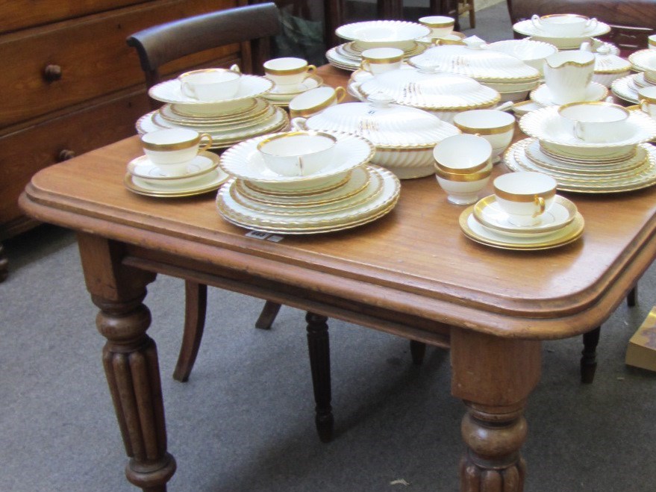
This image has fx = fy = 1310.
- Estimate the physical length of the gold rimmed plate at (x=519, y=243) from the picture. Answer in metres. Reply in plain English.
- The span of the gold rimmed plate at (x=519, y=243) along its longest direction is 0.16 m.
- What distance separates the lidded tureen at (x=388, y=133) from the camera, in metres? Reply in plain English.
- The range from the camera to the lidded tureen at (x=388, y=133) is 2.00 m.
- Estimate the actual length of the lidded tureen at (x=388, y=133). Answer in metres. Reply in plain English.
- The span of the lidded tureen at (x=388, y=133) along its longest direction is 0.26 m.
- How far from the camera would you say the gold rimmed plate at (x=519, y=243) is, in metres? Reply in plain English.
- The gold rimmed plate at (x=519, y=243) appears at a camera distance of 1.77 m.
